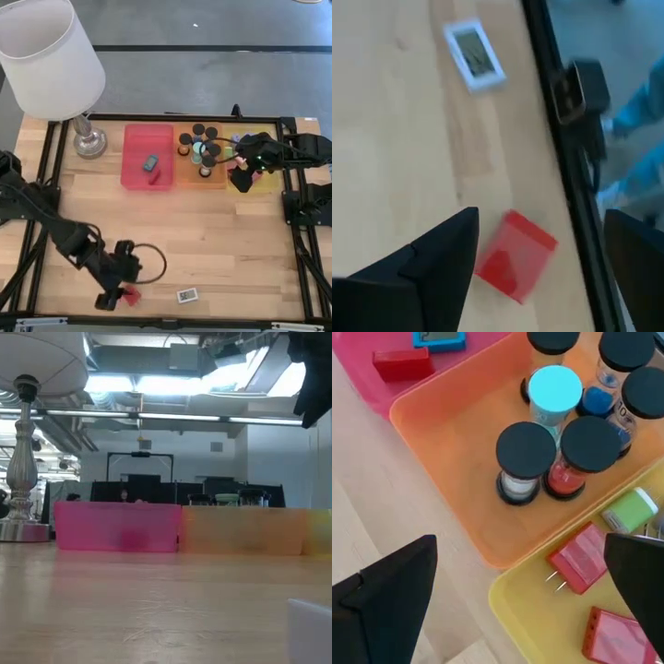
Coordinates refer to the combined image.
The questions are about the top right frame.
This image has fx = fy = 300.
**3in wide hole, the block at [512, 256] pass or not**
Yes

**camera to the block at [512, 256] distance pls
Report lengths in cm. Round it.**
22cm

